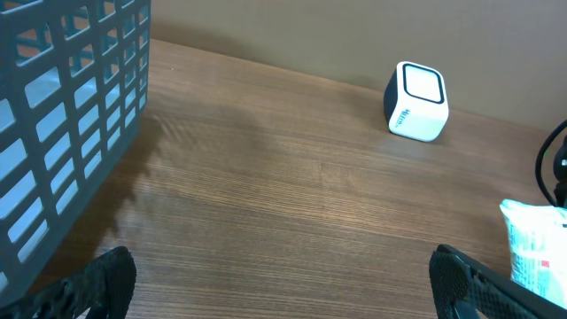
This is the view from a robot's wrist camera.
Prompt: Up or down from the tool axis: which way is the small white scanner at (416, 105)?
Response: down

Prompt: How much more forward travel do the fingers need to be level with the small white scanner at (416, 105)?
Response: 37.8 cm

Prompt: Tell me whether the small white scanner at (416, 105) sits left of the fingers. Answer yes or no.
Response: no

